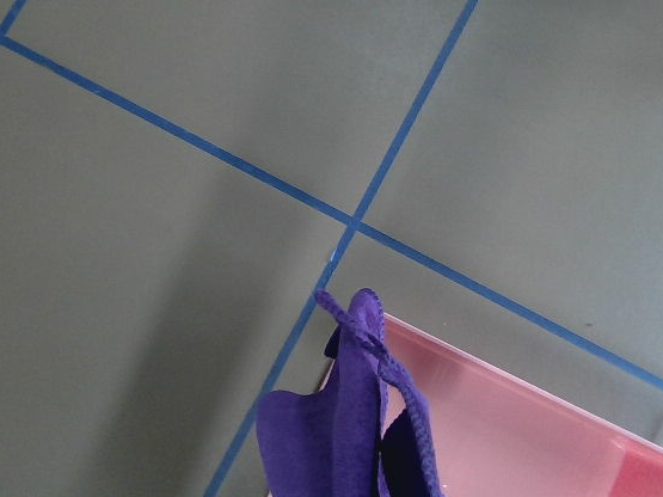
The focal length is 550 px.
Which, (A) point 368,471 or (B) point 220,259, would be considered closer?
(A) point 368,471

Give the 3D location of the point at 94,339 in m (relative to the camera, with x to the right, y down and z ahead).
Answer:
(-0.226, 0.087, 0.538)

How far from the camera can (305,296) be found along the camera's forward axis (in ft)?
1.80

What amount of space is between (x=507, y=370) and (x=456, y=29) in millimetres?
356

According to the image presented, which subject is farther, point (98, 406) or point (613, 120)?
point (613, 120)

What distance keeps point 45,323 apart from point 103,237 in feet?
0.32

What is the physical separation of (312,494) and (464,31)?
19.93 inches

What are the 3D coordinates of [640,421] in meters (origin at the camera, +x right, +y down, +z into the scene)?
(0.312, 0.174, 0.550)

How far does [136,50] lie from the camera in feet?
1.83

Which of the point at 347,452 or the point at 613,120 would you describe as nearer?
the point at 347,452

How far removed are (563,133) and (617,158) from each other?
63 mm

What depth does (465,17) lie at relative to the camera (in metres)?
0.57

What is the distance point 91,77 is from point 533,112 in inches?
17.76

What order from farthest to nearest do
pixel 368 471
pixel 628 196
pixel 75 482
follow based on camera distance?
pixel 628 196 > pixel 75 482 > pixel 368 471

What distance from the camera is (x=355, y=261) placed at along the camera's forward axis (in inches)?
21.72

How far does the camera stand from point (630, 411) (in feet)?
1.81

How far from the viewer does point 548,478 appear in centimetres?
54.0

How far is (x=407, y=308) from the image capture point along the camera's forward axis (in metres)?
0.55

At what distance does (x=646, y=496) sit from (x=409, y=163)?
1.255 feet

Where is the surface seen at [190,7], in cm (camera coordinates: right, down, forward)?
(-14.4, -24.6, 56.3)

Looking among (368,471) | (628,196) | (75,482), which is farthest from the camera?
(628,196)

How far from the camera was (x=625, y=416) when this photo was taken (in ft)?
1.80

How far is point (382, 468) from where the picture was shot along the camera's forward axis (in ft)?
0.57
